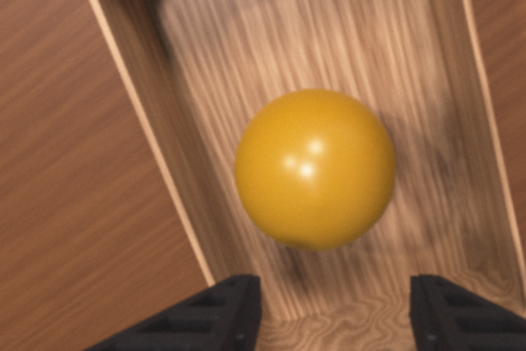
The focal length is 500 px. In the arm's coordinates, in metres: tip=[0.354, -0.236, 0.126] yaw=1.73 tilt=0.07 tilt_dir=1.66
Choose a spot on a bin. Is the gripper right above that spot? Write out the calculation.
Bin: pixel (336, 21)
Going straight down, the gripper lands at: (326, 217)
Gap right in the picture ≈ 0.008 m
Gap up in the picture ≈ 0.064 m
Picture right, in the arm's axes = (cos(yaw), sin(yaw)) = (cos(1.73), sin(1.73)) = (-0.159, 0.987)
Picture up, in the arm's axes = (-sin(yaw), cos(yaw)) = (-0.987, -0.159)
Move = gap right * picture right + gap up * picture up = 0.008 * (-0.159, 0.987) + 0.064 * (-0.987, -0.159) = (-0.064, -0.002) m
New position = tip + move = (0.354, -0.236) + (-0.064, -0.002) = (0.290, -0.238) m
Distance to move = sqrt((-0.064)^2 + (-0.002)^2) = 0.064 m
Lined up (within 0.02 m)? 0.064 >= 0.02, so no
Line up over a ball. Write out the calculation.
Ball: pixel (315, 170)
Going straight down, the gripper lands at: (326, 217)
Gap right in the picture ≈ -0.004 m
Gap up in the picture ≈ 0.018 m
Picture right, in the arm's axes = (cos(yaw), sin(yaw)) = (cos(1.73), sin(1.73)) = (-0.159, 0.987)
Picture up, in the arm's axes = (-sin(yaw), cos(yaw)) = (-0.987, -0.159)
Move = gap right * picture right + gap up * picture up = -0.004 * (-0.159, 0.987) + 0.018 * (-0.987, -0.159) = (-0.017, -0.007) m
New position = tip + move = (0.354, -0.236) + (-0.017, -0.007) = (0.337, -0.243) m
Distance to move = sqrt((-0.017)^2 + (-0.007)^2) = 0.018 m
Already lined up (within 0.02 m)? 0.018 < 0.02, so yes
